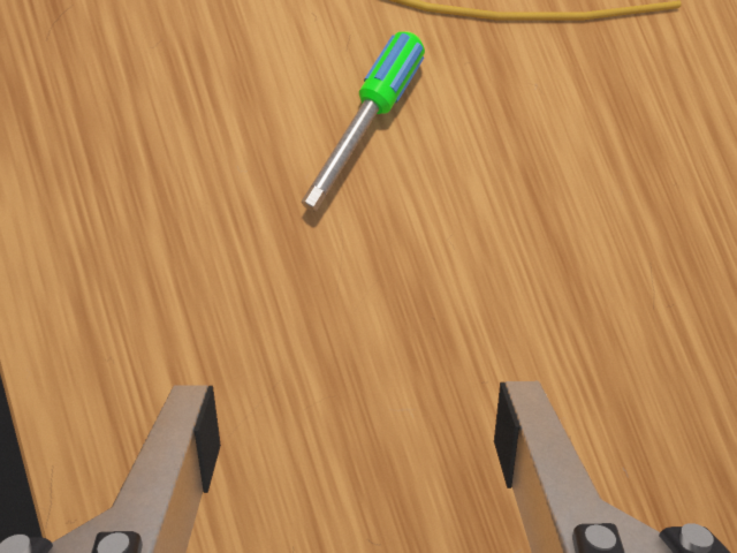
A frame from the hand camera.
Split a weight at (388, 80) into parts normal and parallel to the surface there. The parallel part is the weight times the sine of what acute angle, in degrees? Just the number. 7
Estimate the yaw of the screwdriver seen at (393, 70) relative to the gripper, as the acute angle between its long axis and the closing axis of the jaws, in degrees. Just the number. 60
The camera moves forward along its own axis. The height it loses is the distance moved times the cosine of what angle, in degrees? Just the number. 15
